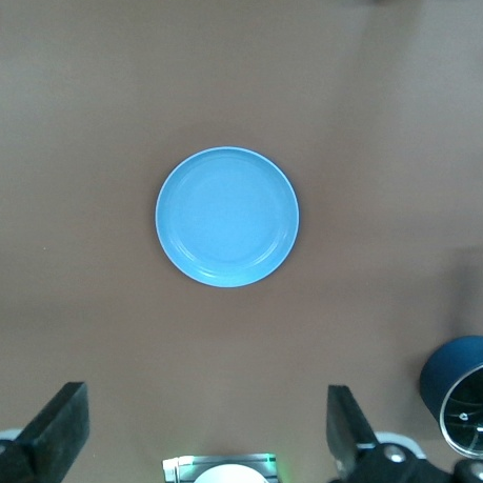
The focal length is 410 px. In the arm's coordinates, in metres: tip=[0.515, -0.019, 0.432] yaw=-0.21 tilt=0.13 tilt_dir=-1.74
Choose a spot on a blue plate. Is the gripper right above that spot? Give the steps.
Blue plate: at (227, 207)
Where the gripper would land: (225, 215)
Offset right in the picture ≈ 0.003 m
Offset up in the picture ≈ 0.011 m
Picture right, in the arm's axes = (cos(yaw), sin(yaw)) = (cos(-0.21), sin(-0.21)) = (0.978, -0.208)
Picture up, in the arm's axes = (-sin(yaw), cos(yaw)) = (0.208, 0.978)
Move = offset right × picture right + offset up × picture up = 0.003 × (0.978, -0.208) + 0.011 × (0.208, 0.978) = (0.005, 0.010) m
New position = tip + move = (0.515, -0.019) + (0.005, 0.010) = (0.520, -0.009) m
Length of the move = √(0.005² + 0.010²) = 0.011 m
Lined up (within 0.02 m)? 0.011 < 0.02, so yes
